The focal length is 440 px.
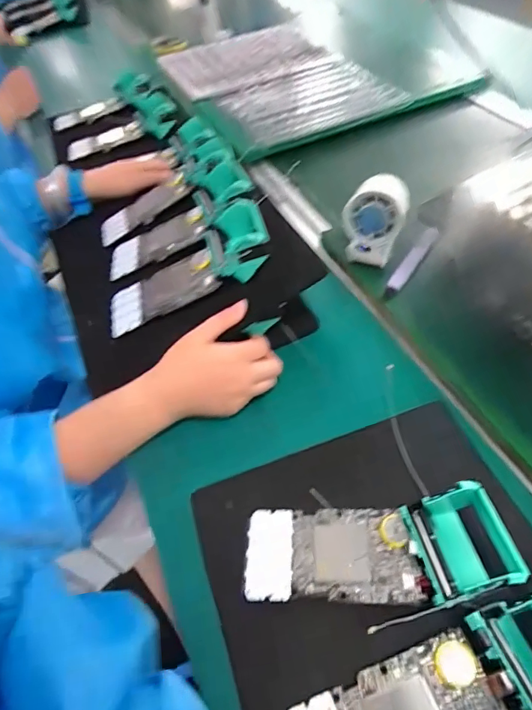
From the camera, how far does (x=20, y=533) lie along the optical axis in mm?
366

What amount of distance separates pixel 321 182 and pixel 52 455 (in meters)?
0.603

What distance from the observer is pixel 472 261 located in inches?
19.44

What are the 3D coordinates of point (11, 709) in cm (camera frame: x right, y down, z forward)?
(-14.2, 19.7, 24.8)

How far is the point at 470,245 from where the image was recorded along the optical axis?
493 millimetres

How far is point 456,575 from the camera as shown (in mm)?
335

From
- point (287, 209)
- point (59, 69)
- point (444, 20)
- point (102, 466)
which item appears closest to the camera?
point (102, 466)

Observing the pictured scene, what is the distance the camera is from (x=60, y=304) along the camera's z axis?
25.87 inches

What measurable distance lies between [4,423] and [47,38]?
1.605 metres

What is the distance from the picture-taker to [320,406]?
0.482 metres

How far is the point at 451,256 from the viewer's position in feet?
1.680

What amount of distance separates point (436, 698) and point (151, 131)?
90.2 centimetres

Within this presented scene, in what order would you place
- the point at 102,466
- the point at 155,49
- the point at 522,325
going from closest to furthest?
the point at 102,466
the point at 522,325
the point at 155,49

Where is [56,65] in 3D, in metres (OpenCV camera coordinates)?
(-0.730, -1.010, 1.551)

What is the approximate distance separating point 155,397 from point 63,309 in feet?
1.082

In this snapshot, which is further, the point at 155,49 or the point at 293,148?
the point at 155,49

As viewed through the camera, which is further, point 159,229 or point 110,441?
point 159,229

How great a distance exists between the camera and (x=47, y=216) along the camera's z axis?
0.668 meters

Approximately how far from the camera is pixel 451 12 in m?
2.029

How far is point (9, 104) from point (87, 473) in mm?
1058

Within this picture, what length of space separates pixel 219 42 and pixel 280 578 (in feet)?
4.222

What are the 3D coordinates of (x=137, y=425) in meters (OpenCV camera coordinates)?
(-0.121, 0.066, 0.419)

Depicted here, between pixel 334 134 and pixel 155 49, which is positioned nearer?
pixel 334 134
